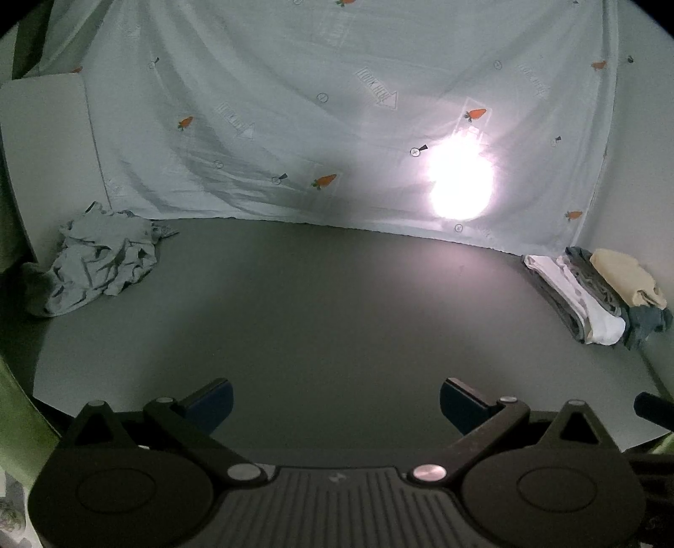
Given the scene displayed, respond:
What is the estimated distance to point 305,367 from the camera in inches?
19.25

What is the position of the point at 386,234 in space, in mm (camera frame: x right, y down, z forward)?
(136, -212, 959)

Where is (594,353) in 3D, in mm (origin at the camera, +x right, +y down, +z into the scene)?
(629, 128, 586)

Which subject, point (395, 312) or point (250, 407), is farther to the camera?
point (395, 312)

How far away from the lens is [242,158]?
829 mm

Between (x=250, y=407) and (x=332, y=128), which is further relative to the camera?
(x=332, y=128)

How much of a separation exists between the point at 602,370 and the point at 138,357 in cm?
97.4

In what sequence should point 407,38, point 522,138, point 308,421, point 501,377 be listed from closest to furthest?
point 308,421, point 501,377, point 407,38, point 522,138

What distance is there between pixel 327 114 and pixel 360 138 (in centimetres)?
11.8

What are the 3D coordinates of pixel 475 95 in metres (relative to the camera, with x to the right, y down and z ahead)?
(0.383, -0.595, 0.699)

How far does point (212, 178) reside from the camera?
34.16 inches

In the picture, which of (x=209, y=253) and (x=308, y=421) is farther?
(x=209, y=253)

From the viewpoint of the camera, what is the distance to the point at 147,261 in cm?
64.9

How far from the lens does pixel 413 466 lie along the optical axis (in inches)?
2.45

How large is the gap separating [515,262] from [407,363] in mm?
667

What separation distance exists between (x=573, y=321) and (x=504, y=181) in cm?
48.0

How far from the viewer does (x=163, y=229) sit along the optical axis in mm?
828

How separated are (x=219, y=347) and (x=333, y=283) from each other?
0.981 feet

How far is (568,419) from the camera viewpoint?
0.235ft

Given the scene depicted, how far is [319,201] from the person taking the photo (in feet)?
2.99

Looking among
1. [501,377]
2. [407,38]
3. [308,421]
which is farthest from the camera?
[407,38]

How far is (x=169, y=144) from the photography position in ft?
2.56

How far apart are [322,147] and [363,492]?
0.90 meters
